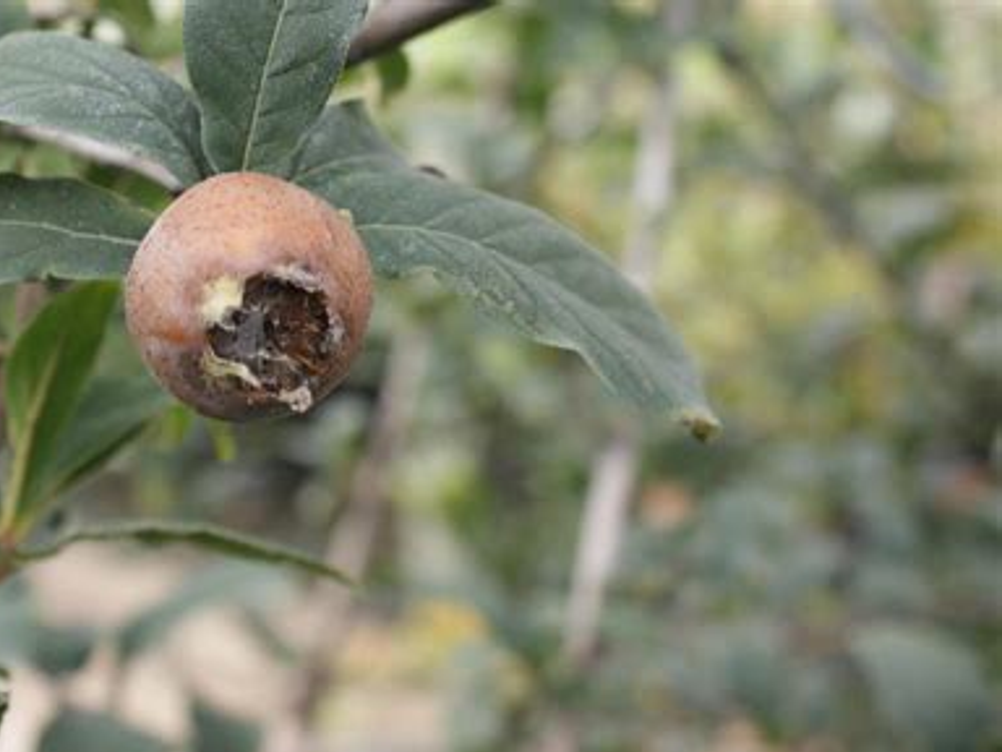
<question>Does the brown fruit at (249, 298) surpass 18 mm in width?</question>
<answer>Yes.</answer>
